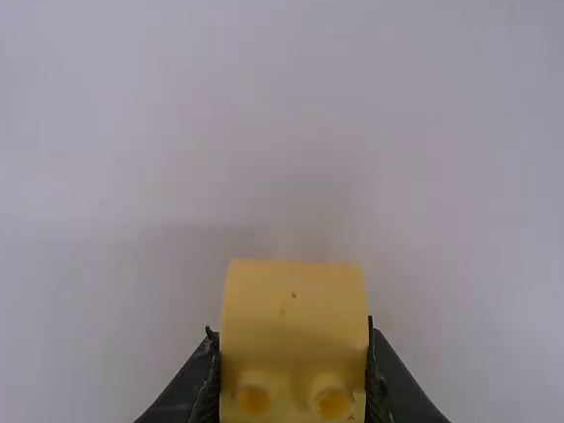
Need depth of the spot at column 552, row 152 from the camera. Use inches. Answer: Roughly 4.7 in.
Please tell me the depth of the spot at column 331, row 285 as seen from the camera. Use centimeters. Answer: Roughly 8.8 cm.
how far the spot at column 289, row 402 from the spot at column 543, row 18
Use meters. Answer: Roughly 0.137 m.
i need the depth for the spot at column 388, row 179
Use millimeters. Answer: Roughly 123 mm.
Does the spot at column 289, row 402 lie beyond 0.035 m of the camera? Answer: Yes.
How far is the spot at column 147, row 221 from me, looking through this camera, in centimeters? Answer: Roughly 12.6 cm.
